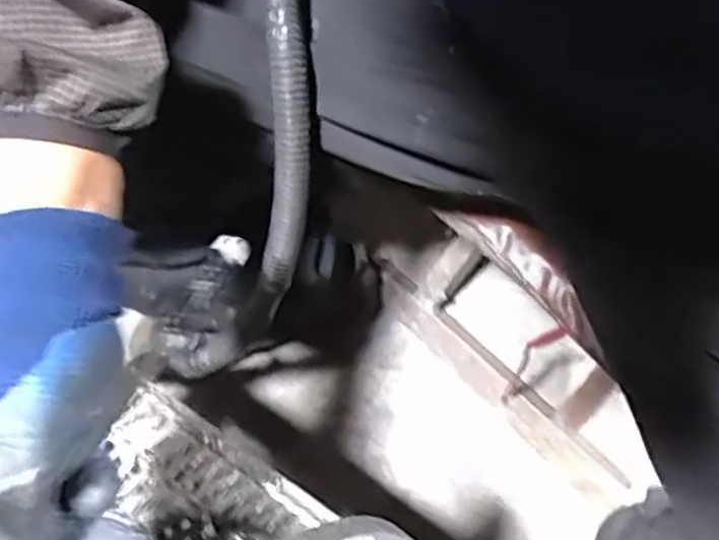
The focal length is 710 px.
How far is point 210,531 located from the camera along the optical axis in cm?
42.4

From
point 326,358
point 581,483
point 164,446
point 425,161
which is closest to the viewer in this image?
point 425,161

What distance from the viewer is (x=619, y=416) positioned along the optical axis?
0.629 metres

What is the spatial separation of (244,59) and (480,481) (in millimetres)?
434

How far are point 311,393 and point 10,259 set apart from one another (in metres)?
0.452

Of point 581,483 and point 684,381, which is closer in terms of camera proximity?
point 684,381

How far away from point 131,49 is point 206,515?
27.3 cm

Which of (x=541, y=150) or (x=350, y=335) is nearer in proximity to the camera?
(x=541, y=150)

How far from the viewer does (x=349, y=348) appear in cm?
69.6

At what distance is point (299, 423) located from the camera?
2.198 ft

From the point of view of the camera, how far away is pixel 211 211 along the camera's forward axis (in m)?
0.398

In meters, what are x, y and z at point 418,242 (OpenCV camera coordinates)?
(0.066, -0.031, 0.781)

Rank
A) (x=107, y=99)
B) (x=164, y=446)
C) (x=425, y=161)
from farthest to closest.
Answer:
(x=164, y=446) > (x=425, y=161) > (x=107, y=99)

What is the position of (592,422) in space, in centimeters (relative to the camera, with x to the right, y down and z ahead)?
(20.8, 13.5, 63.7)

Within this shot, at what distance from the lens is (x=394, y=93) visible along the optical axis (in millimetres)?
361

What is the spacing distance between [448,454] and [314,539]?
407mm

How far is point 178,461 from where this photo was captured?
17.44 inches

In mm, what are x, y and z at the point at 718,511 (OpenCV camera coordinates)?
(158, 106, 316)

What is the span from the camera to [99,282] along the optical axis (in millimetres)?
272

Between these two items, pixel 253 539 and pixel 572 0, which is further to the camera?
pixel 253 539

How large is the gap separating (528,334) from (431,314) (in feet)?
0.382

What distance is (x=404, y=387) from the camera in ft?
2.255

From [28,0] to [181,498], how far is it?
29.1 cm
